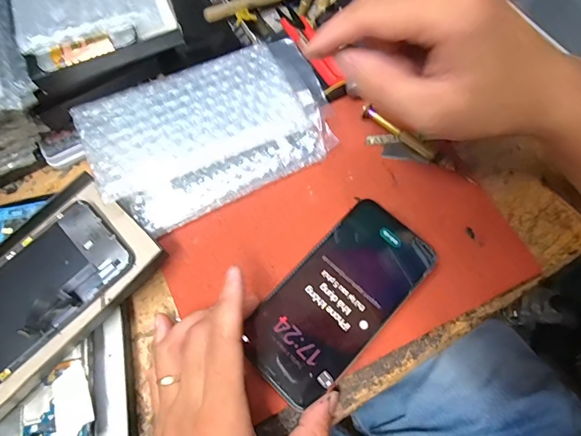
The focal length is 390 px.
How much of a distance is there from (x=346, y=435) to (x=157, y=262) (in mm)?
316

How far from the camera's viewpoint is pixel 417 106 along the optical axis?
205 millimetres

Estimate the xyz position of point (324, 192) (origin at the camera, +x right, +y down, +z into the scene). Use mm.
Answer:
(27, -20, 315)

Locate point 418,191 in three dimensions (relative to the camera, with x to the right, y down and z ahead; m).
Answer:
(0.101, -0.021, 0.310)

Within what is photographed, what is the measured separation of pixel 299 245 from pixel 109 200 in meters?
0.141

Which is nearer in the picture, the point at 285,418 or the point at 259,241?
the point at 285,418

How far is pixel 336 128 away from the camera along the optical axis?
32.7 cm

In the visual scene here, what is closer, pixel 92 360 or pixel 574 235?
pixel 92 360

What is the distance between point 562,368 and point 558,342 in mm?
56

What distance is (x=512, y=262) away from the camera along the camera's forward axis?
292 millimetres

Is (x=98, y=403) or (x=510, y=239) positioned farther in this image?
(x=510, y=239)

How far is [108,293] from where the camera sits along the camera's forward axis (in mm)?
273

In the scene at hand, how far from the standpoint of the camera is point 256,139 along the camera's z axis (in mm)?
306

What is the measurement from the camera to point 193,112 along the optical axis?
12.04 inches

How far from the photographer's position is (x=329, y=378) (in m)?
0.258

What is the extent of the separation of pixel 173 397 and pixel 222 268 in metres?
0.095

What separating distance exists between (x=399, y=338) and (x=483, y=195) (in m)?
0.129

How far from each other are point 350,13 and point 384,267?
0.552 feet

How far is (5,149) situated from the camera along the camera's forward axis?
0.976 ft

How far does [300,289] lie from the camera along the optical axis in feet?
0.911

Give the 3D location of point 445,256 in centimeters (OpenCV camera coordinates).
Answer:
(11.5, 2.8, 29.1)
